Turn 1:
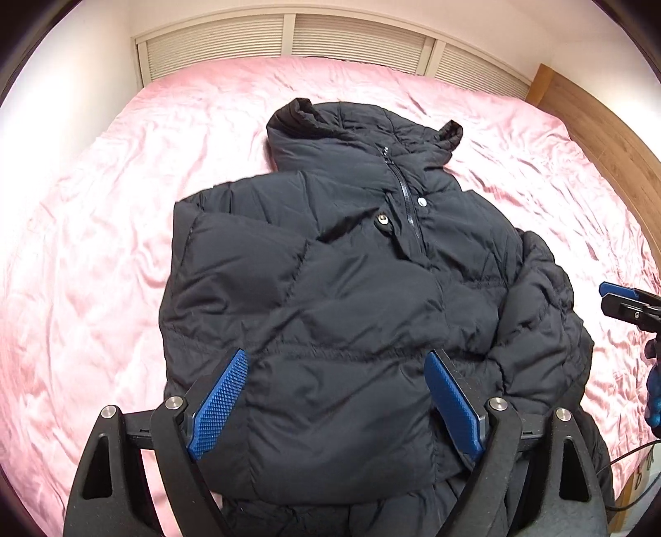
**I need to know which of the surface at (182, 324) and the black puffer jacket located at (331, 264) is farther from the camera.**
the black puffer jacket located at (331, 264)

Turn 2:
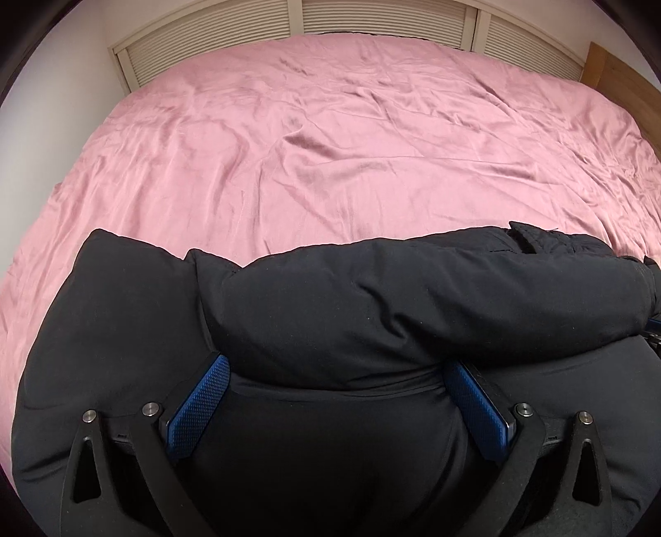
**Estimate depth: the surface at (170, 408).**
around 0.064 meters

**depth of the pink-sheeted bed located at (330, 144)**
around 0.207 meters

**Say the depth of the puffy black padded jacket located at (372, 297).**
around 0.102 meters

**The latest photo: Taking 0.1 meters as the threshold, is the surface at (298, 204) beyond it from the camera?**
yep

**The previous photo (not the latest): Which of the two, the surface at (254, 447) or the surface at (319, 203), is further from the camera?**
the surface at (319, 203)

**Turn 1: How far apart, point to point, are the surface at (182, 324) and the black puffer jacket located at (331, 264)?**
around 0.129 meters

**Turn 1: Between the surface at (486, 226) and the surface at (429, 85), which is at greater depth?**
the surface at (429, 85)

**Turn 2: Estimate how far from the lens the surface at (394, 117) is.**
around 0.234 meters

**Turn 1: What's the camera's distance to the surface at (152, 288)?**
around 0.229 meters

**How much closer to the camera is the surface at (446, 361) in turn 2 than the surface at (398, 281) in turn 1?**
0.083 meters

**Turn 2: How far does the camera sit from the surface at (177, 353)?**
around 0.108 meters

